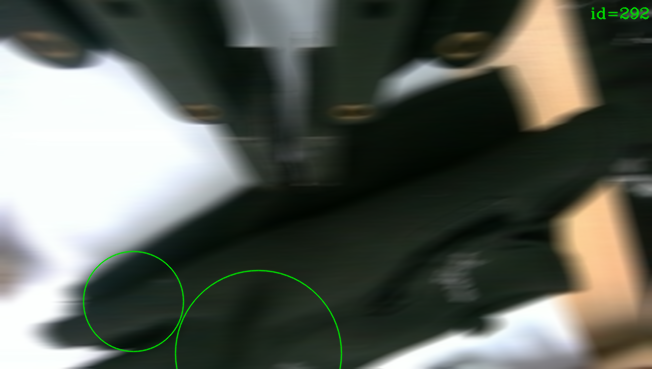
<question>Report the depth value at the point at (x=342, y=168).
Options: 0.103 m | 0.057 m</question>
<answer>0.103 m</answer>
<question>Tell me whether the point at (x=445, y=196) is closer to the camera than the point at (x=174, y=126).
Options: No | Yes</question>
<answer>Yes</answer>
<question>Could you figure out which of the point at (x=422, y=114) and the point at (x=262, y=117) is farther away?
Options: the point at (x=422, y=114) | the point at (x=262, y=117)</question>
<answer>the point at (x=422, y=114)</answer>
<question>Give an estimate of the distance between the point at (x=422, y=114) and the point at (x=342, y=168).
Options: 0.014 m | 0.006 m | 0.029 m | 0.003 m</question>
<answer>0.029 m</answer>
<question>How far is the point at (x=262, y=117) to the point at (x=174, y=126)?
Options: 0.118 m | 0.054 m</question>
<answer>0.054 m</answer>
